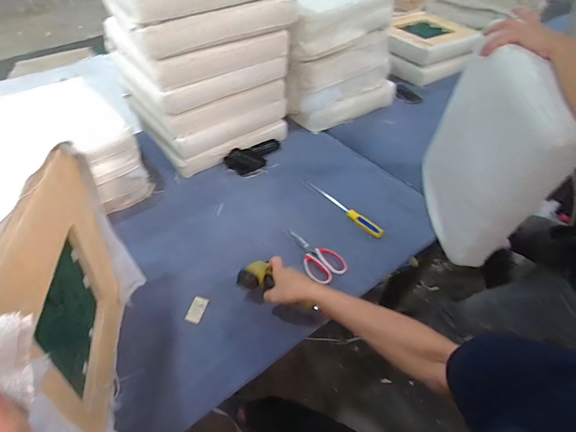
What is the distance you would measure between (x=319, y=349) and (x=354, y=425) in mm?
299

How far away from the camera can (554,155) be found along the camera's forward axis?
59.4cm

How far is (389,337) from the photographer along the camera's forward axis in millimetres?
528

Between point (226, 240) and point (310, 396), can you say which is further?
point (310, 396)

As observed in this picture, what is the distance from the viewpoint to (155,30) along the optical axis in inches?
29.00

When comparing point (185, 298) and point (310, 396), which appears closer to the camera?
point (185, 298)

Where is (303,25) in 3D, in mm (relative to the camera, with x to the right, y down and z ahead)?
(43, -592, 1022)

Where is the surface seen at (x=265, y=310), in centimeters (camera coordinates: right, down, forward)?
(-5.6, 22.3, 76.1)

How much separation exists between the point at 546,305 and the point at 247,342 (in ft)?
2.339

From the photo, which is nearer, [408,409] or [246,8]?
[246,8]

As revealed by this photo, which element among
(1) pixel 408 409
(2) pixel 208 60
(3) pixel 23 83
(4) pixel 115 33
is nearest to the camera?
(2) pixel 208 60

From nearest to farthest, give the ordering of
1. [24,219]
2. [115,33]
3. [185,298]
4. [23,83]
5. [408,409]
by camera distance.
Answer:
[24,219]
[185,298]
[115,33]
[408,409]
[23,83]

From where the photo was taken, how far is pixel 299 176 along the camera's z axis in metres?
1.083

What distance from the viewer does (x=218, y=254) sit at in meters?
0.899

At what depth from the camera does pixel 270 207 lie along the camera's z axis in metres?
0.972

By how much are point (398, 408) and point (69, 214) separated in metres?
1.376

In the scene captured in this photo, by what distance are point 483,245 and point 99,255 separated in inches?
34.54

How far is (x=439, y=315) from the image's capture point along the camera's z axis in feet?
3.845

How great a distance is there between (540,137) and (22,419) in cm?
80.5

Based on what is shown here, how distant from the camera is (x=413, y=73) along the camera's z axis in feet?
5.254

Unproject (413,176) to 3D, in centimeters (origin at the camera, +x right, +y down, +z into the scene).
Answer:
(41.2, -13.2, 114.2)

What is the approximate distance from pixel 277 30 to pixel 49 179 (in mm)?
775

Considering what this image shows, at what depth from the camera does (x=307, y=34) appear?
3.450ft
